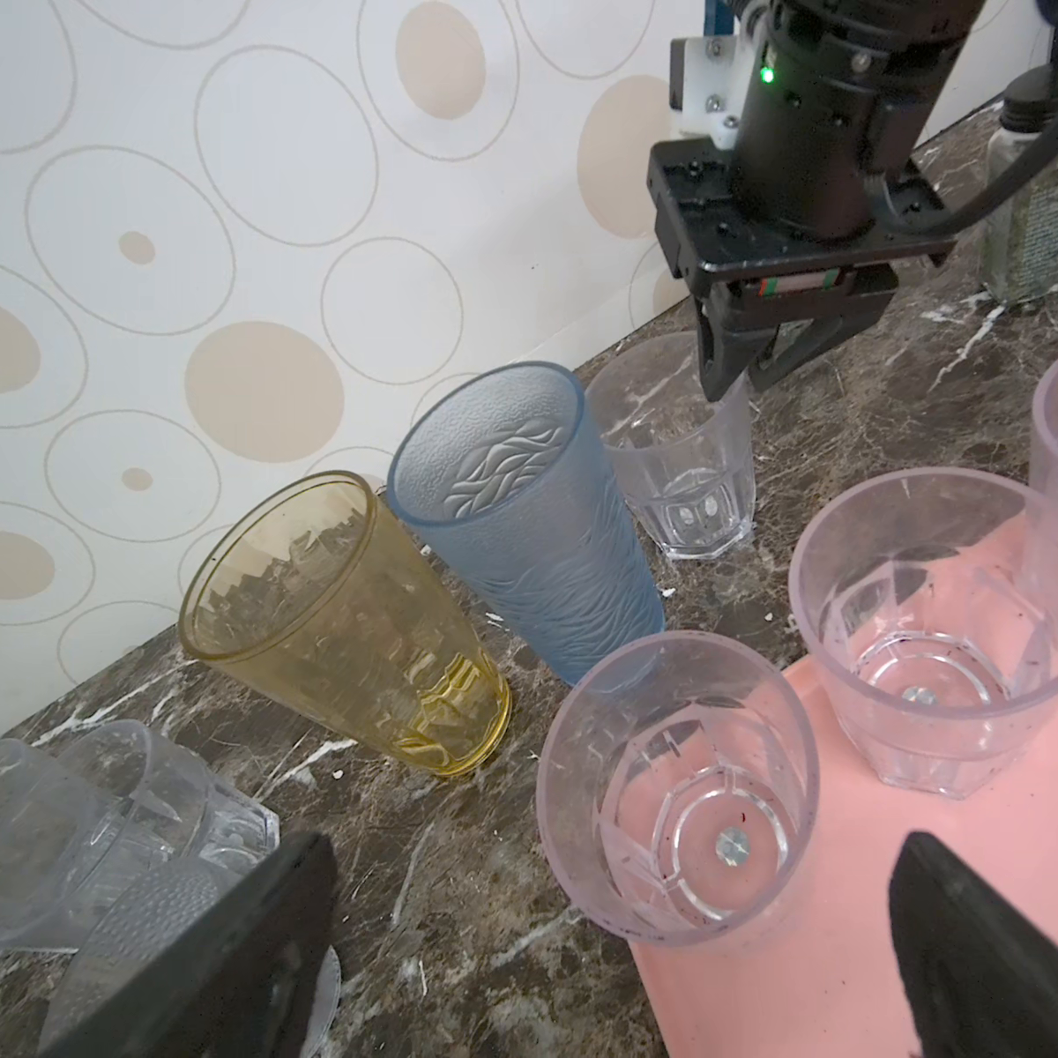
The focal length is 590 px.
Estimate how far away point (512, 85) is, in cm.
41.2
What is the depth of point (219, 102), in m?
0.357
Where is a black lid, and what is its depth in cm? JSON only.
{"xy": [1039, 90], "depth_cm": 30.0}
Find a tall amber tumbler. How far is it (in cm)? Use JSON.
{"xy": [322, 611], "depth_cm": 20.6}
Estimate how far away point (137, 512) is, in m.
0.457
